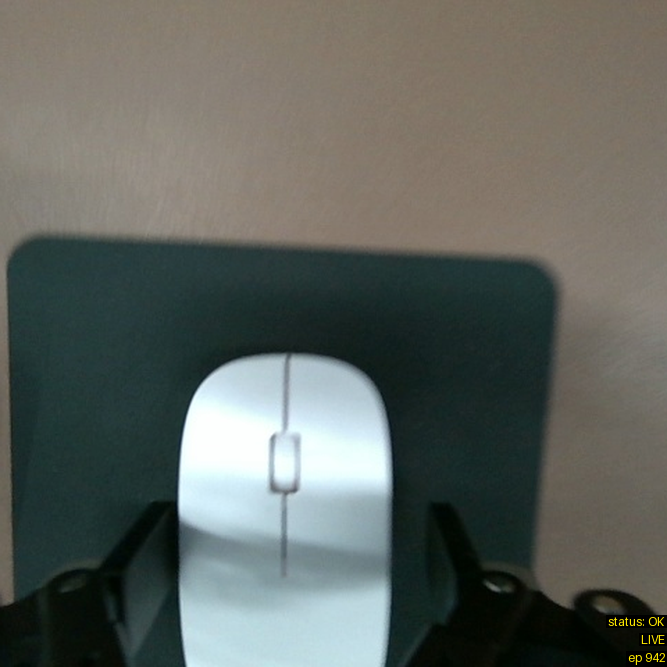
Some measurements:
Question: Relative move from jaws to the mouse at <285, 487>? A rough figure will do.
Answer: 0 cm left, 2 cm up and 1 cm back in the gripper frame.

